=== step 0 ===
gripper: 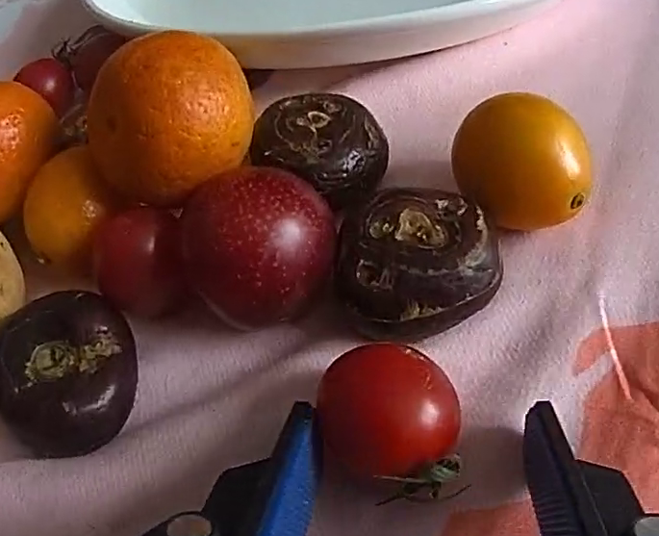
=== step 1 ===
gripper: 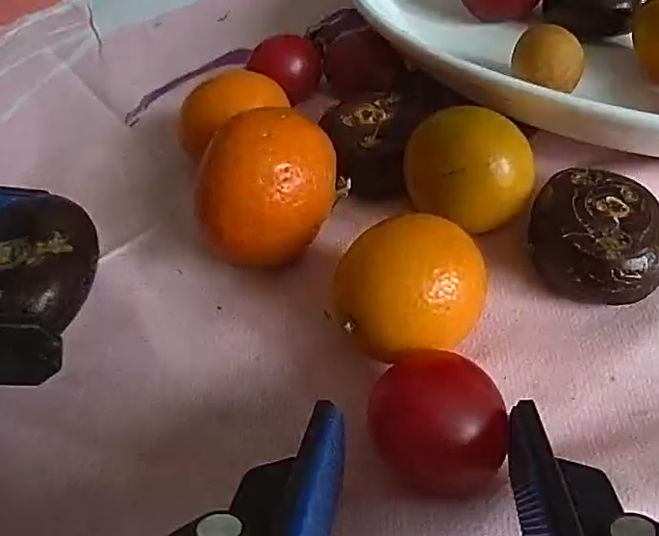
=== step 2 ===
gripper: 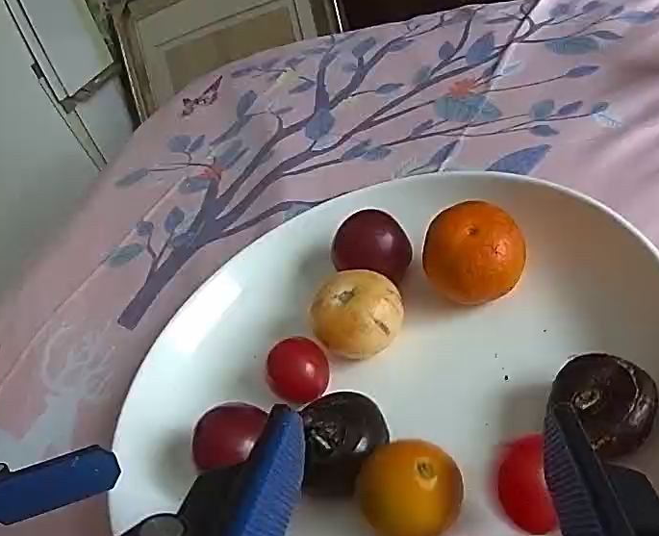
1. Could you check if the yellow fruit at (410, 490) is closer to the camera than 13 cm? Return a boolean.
false
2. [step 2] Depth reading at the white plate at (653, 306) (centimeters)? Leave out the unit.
20.5
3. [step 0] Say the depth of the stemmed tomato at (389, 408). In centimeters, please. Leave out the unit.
11.1
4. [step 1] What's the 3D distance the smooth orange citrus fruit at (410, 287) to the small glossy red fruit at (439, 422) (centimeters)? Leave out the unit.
3.2
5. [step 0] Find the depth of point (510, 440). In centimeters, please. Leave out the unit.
12.0
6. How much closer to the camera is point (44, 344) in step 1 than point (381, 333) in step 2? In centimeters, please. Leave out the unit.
14.2
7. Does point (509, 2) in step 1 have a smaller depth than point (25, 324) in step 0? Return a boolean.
false
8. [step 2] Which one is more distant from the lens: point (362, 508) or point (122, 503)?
point (122, 503)
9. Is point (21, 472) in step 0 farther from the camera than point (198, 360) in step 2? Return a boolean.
false
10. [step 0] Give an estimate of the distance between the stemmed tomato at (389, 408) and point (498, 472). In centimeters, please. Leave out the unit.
3.0
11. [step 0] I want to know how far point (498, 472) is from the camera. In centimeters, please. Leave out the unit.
11.6
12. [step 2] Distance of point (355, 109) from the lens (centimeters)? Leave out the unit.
50.5
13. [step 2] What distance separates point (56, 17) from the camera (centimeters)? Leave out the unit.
135.1
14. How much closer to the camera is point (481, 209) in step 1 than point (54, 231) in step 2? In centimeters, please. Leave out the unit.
41.5
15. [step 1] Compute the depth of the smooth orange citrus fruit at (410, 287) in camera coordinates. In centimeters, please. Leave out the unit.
13.0
